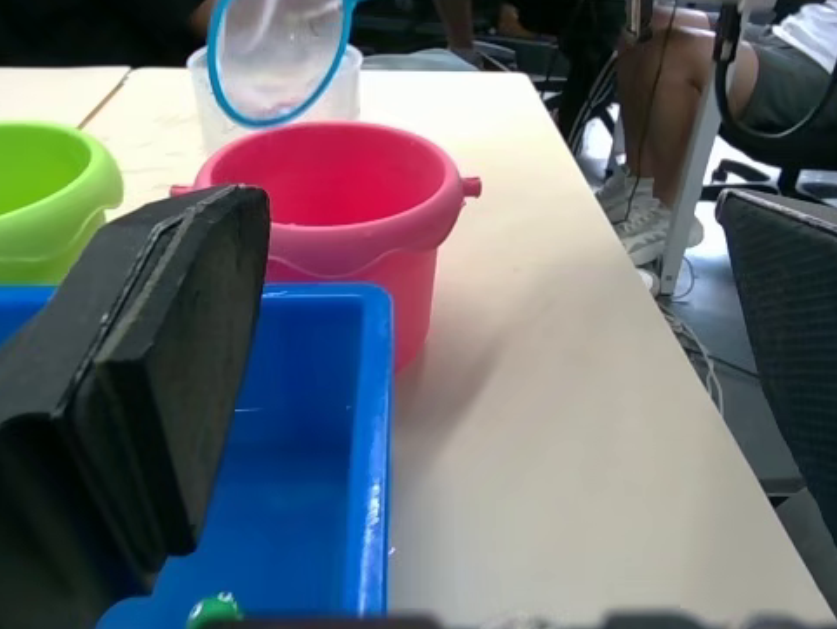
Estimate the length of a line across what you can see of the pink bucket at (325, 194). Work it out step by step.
True size ≈ 10.3 cm
Opposite edges: (242, 138), (434, 268)
Size in the image = sqrt((434 - 242)^2 + (268 - 138)^2) = 232 px
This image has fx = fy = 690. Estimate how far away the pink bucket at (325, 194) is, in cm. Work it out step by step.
Depth = focal length * true size / size in the image = 690 * 10.3 / 232 = 30.6 cm
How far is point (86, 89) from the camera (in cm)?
60.7
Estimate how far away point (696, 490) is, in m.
0.268
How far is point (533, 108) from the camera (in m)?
0.572
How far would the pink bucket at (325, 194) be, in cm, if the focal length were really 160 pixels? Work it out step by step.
Depth = focal length * true size / size in the image = 160 * 10.3 / 232 = 7.1 cm
